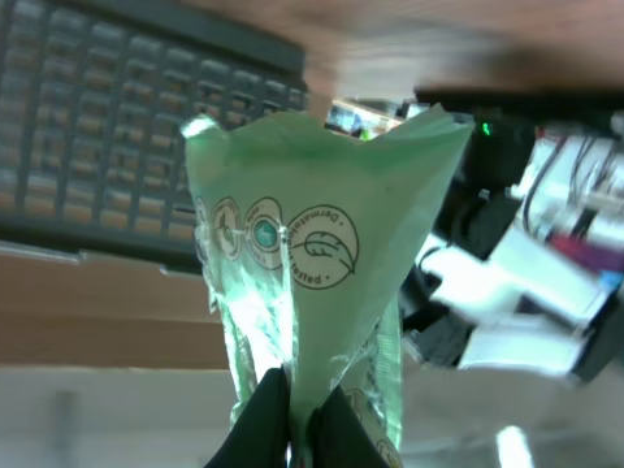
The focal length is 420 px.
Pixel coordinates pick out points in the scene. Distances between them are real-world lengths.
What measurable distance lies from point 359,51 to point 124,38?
0.239 m

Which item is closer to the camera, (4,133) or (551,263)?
(4,133)

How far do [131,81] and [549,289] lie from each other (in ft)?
1.688

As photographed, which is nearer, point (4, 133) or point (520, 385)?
point (4, 133)

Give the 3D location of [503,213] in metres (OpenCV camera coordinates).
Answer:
(0.191, -0.020, 0.424)

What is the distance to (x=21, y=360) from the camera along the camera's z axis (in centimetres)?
91.1

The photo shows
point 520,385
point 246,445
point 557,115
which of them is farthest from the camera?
point 520,385

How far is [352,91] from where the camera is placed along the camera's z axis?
73.6cm

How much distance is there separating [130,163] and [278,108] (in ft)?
0.571

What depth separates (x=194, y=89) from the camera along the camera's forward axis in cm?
44.9

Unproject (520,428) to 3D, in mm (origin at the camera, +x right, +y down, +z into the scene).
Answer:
(1460, 1361, 2971)

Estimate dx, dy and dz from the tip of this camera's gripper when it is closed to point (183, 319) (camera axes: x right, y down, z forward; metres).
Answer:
(-0.314, 0.176, 0.939)

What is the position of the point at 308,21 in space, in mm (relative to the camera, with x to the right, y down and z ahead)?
(-3, -185, 365)

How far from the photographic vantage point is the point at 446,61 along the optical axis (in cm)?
38.3

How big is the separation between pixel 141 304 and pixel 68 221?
59.9 cm

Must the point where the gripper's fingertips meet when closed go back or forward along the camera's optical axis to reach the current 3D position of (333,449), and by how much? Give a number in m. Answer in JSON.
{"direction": "back", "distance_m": 0.035}

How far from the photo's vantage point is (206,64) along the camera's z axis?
0.449 m

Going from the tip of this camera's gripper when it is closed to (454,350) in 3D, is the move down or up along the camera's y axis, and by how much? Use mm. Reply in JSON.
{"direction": "down", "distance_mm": 95}

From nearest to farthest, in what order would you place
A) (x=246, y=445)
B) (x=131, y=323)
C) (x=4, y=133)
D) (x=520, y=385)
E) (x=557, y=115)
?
(x=246, y=445), (x=557, y=115), (x=4, y=133), (x=131, y=323), (x=520, y=385)

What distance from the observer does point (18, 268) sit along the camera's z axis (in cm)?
84.8

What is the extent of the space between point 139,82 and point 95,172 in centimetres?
10.4

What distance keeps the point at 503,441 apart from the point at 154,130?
343.1cm

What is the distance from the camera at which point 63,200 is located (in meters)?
0.428

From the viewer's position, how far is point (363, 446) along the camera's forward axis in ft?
0.198

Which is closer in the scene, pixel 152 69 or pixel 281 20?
pixel 281 20

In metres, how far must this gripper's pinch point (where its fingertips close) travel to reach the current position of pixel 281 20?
0.368

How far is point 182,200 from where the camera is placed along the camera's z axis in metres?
0.467
